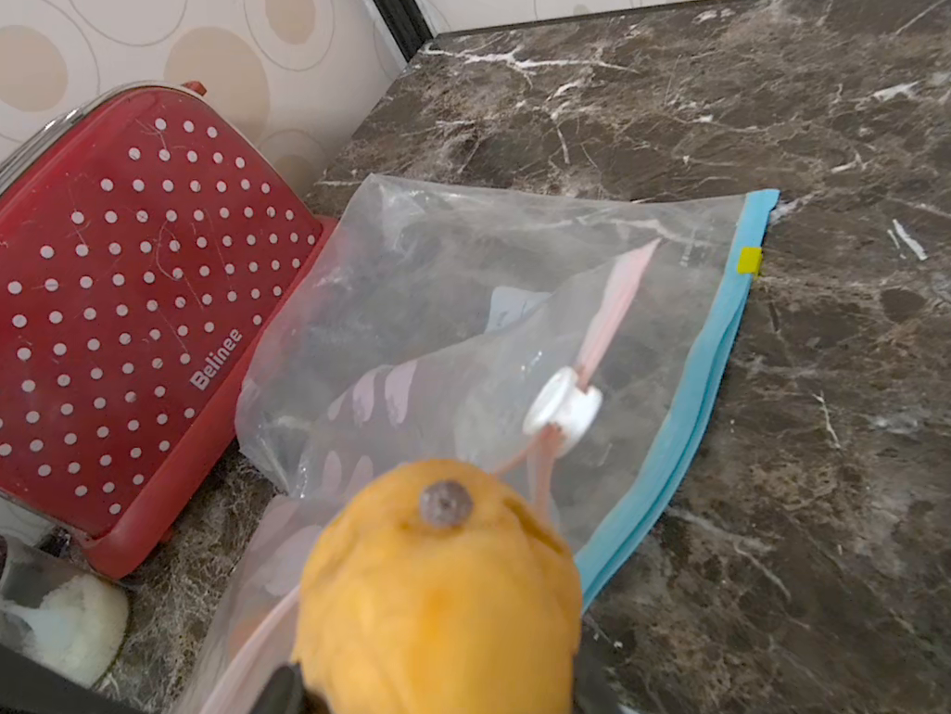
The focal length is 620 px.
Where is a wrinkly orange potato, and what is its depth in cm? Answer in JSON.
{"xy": [440, 585], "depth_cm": 8.0}
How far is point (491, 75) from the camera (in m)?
0.557
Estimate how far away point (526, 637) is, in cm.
7.9
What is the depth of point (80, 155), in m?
0.348
